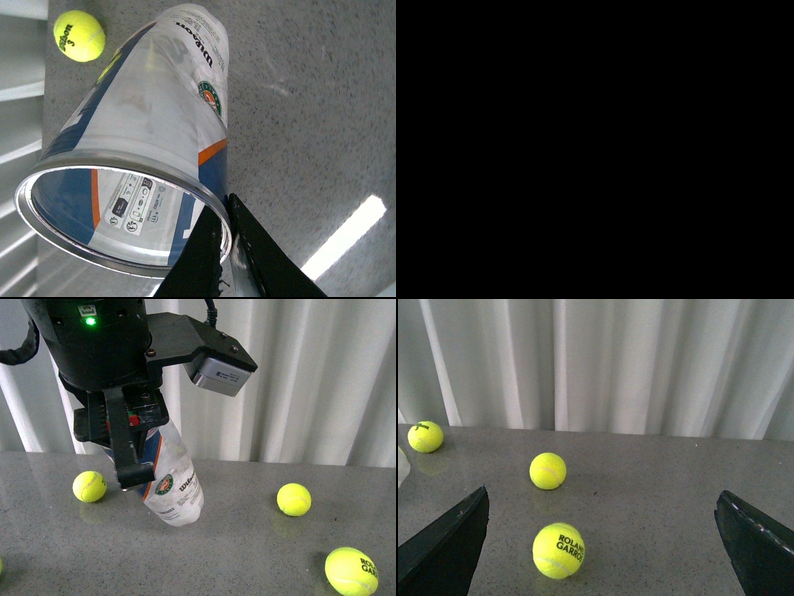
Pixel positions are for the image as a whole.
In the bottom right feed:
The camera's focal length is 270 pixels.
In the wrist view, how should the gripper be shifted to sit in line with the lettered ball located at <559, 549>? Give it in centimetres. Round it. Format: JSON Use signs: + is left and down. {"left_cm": 3, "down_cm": 21}
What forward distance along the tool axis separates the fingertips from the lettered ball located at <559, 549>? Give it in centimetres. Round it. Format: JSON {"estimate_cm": 13}
